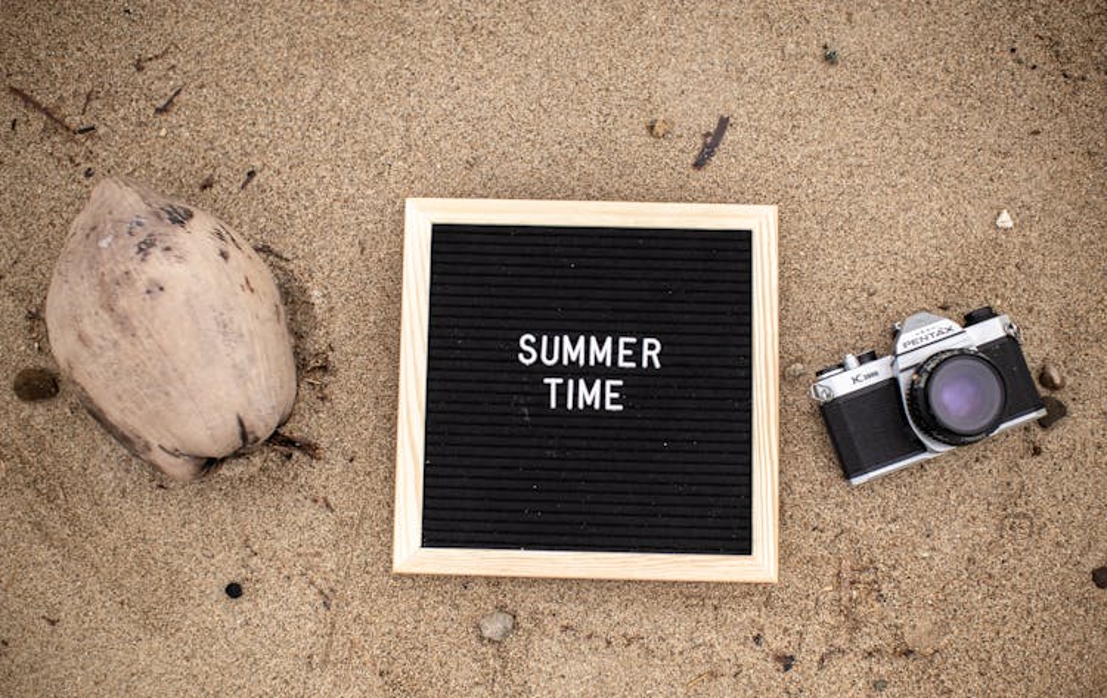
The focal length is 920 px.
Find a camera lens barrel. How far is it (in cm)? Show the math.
Position in the image: (957, 396)
Edge pixels: (907, 399), (1005, 394)
Apparent span = √((1005 - 907)² + (399 - 394)²) = 98 px
Actual span ≈ 6.4 cm
Distance = focal length × actual span / apparent span = 920 × 6.4 / 98 = 60.1 cm
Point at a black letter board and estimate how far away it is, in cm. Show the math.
Position in the image: (589, 391)
Edge pixels: (406, 300), (775, 483)
Apparent span = √((775 - 406)² + (483 - 300)²) = 412 px
Actual span ≈ 28.3 cm
Distance = focal length × actual span / apparent span = 920 × 28.3 / 412 = 63.2 cm
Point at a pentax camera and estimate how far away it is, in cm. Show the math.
Position in the image: (926, 393)
Edge pixels: (828, 428), (1023, 357)
Apparent span = √((1023 - 828)² + (428 - 357)²) = 208 px
Actual span ≈ 13.8 cm
Distance = focal length × actual span / apparent span = 920 × 13.8 / 208 = 61.0 cm
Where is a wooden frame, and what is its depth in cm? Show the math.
Position in the image: (585, 560)
Edge pixels: (405, 303), (777, 495)
Apparent span = √((777 - 405)² + (495 - 303)²) = 419 px
Actual span ≈ 28.8 cm
Distance = focal length × actual span / apparent span = 920 × 28.8 / 419 = 63.2 cm
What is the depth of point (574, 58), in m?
0.671
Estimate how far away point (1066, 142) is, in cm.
66.7
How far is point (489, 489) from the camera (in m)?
0.630
